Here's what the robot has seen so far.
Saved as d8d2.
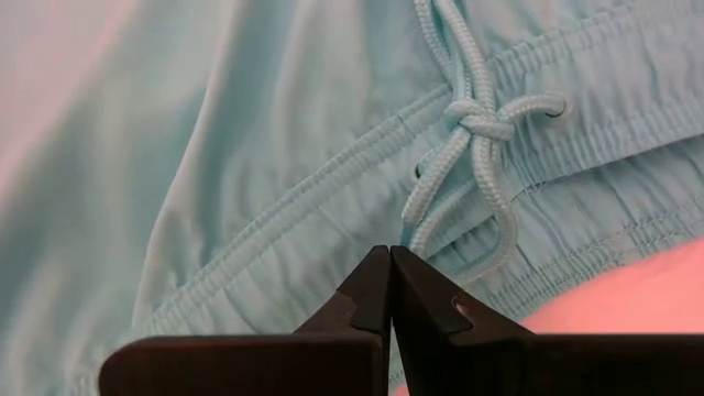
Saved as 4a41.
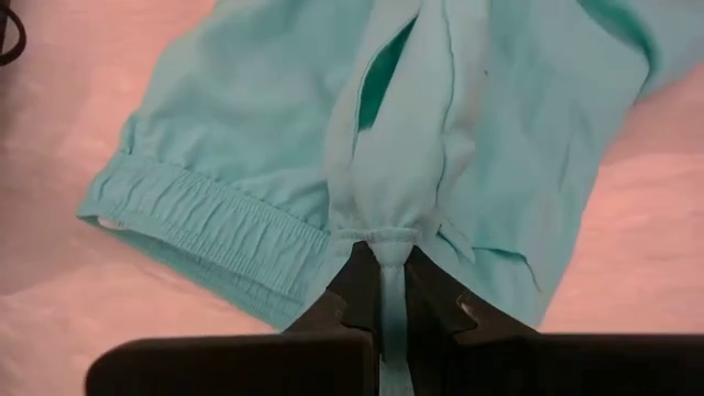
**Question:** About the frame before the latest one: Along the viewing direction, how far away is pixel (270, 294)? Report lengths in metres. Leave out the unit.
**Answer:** 0.12

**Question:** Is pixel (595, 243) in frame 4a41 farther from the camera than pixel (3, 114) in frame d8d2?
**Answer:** yep

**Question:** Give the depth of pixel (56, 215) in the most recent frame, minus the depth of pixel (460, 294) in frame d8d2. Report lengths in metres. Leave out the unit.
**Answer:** 0.18

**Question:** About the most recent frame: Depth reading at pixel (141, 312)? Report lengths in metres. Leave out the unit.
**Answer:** 0.23

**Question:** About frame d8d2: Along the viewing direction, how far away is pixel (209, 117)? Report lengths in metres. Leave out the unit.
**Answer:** 0.13

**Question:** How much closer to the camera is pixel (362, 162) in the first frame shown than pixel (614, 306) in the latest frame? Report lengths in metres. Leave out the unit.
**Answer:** 0.11

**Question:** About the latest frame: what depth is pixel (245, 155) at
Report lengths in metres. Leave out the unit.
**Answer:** 0.22

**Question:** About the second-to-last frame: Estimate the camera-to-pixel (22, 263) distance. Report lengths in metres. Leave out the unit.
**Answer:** 0.14

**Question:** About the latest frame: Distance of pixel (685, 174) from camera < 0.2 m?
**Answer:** nope

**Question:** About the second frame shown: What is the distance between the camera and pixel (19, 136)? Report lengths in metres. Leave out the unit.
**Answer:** 0.26

